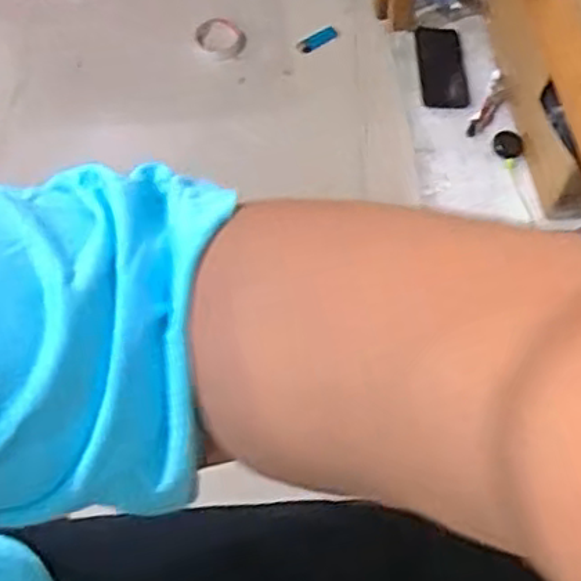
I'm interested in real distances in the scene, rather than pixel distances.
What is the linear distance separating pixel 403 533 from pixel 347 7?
1.158 meters

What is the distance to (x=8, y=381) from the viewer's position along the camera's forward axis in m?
0.239

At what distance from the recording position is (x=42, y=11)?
1.519 metres

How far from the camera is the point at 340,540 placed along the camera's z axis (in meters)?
0.612

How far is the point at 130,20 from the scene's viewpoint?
1544mm

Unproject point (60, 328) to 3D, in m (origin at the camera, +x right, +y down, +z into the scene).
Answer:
(-0.065, 0.010, 0.244)

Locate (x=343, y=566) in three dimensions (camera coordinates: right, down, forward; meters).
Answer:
(0.038, 0.187, 0.602)

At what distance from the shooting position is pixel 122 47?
159.1 centimetres

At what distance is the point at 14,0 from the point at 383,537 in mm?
1275

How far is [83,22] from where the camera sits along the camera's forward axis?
5.060 feet

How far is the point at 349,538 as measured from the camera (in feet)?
2.007

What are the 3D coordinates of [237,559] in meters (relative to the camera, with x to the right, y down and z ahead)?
(-0.036, 0.186, 0.618)

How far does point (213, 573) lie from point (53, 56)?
1.251 m

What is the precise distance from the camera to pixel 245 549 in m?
0.621

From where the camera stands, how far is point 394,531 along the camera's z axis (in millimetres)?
605
